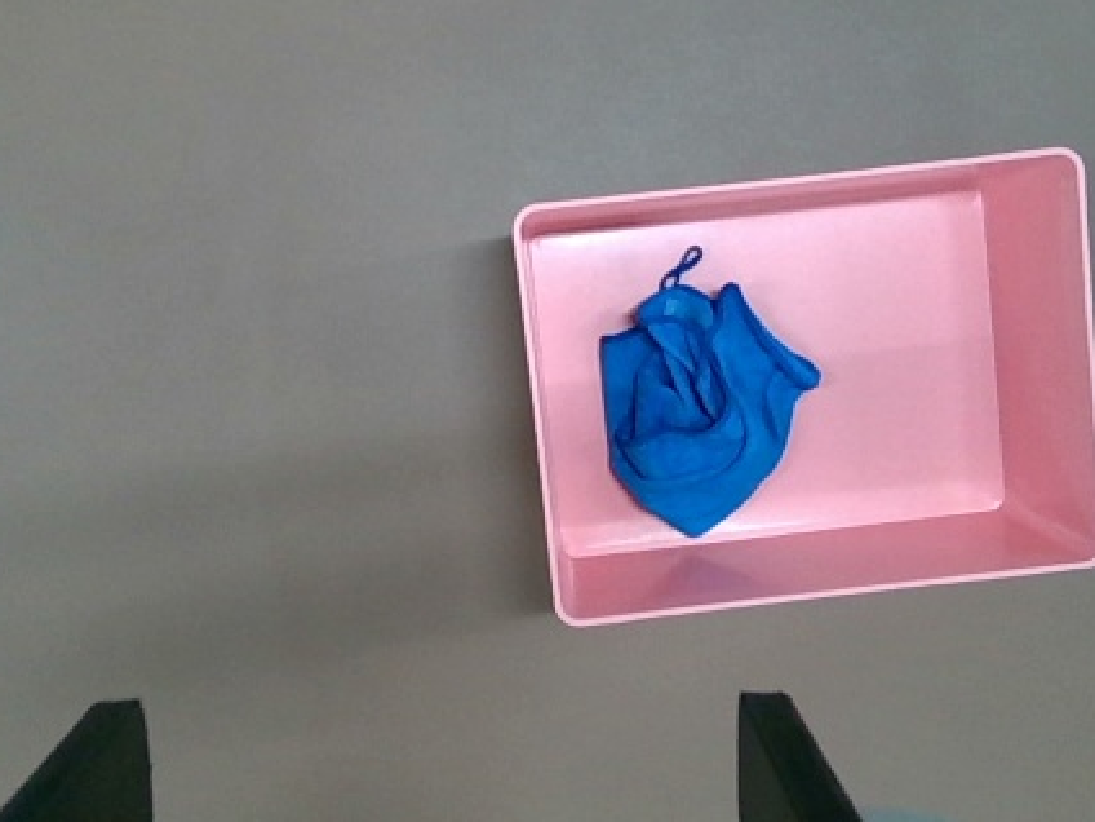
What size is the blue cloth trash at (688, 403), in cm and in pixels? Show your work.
Real size ≈ 13.1 cm
Opposite edges: (618, 474), (764, 328)
Size in pixels = √((764 − 618)² + (474 − 328)²) = 206 px
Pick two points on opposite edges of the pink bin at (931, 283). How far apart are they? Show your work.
Real size ≈ 33.0 cm
Opposite edges: (535, 417), (1093, 357)
Size in pixels = √((1093 − 535)² + (417 − 357)²) = 561 px
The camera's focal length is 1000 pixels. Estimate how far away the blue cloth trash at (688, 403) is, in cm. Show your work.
Depth = focal length × real size ÷ size in pixels = 1000 × 13.1 ÷ 206 = 63.6 cm
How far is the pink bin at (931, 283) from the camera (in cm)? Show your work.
Depth = focal length × real size ÷ size in pixels = 1000 × 33.0 ÷ 561 = 58.8 cm
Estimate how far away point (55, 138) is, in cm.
64.1
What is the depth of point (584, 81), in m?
0.638
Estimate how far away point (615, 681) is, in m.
0.671
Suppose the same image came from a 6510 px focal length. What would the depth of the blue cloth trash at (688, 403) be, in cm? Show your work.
Depth = focal length × real size ÷ size in pixels = 6510 × 13.1 ÷ 206 = 414.0 cm
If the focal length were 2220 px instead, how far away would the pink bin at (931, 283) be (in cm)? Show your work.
Depth = focal length × real size ÷ size in pixels = 2220 × 33.0 ÷ 561 = 130.6 cm
